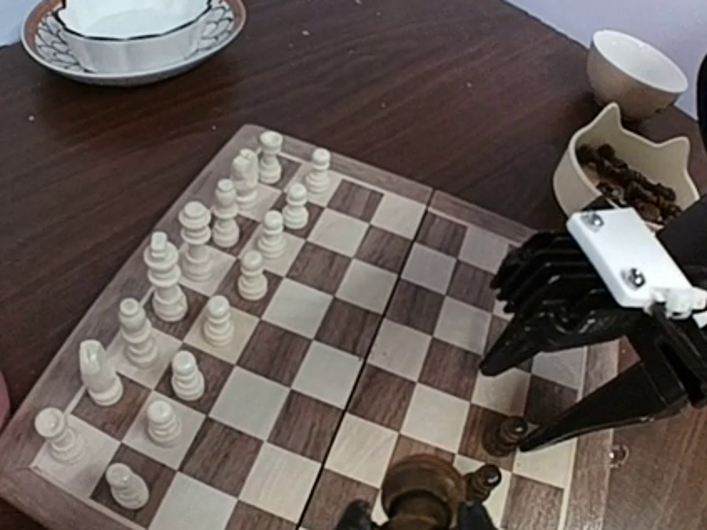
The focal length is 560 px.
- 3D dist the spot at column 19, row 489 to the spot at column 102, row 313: 10.1cm
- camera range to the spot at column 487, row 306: 32.1cm
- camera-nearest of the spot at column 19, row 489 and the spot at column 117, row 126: the spot at column 19, row 489
